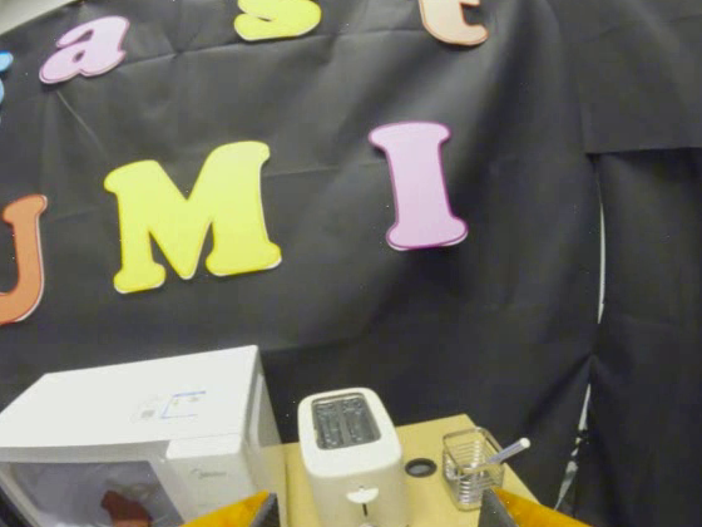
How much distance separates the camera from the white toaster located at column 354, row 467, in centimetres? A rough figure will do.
40 centimetres
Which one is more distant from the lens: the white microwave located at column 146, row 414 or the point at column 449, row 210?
the point at column 449, row 210
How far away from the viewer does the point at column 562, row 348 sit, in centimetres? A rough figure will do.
87 centimetres
